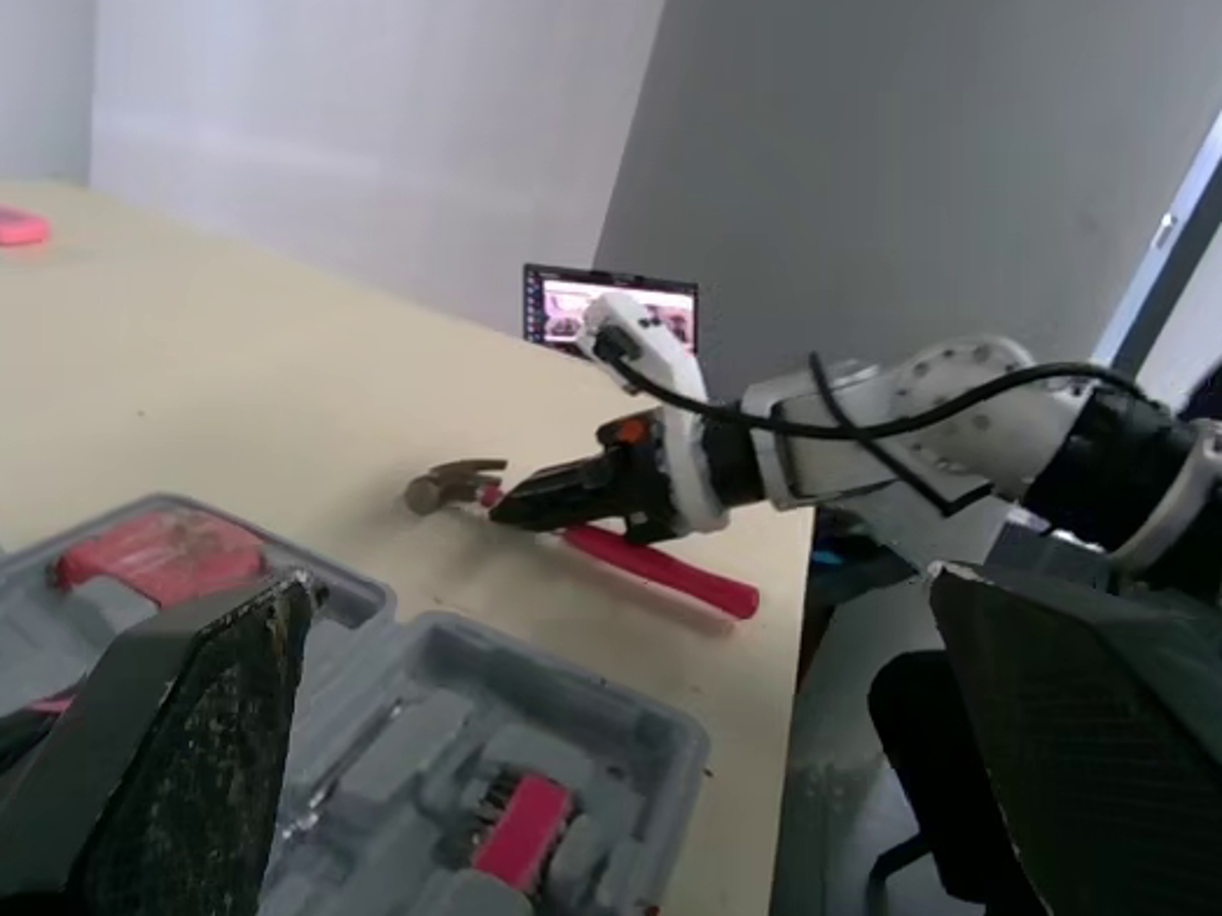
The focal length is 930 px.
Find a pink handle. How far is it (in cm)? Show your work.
Location: (730, 594)
Endpoints: (565, 530), (758, 608)
Size in the image = √((758 - 565)² + (608 - 530)²) = 208 px
True size ≈ 9.9 cm
Depth = focal length × true size / size in the image = 930 × 9.9 / 208 = 44.3 cm
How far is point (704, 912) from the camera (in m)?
0.271
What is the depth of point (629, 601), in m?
0.426
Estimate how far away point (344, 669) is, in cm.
29.9
